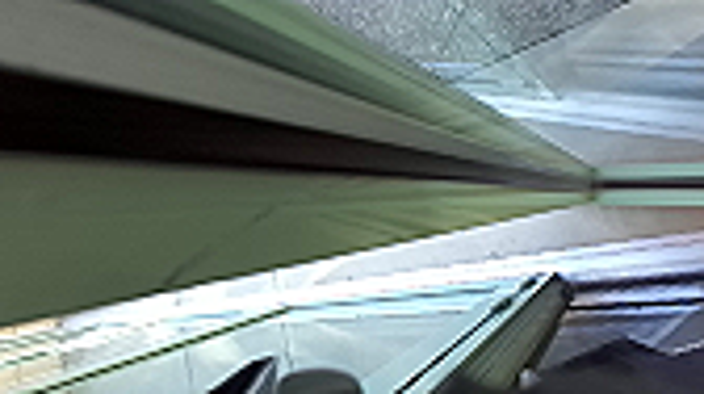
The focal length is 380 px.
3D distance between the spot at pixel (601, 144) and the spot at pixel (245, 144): 104 cm
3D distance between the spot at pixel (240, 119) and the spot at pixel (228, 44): 3 cm
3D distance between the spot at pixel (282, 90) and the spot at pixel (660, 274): 95 cm
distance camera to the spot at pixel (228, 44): 15 cm
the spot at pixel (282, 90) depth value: 16 cm
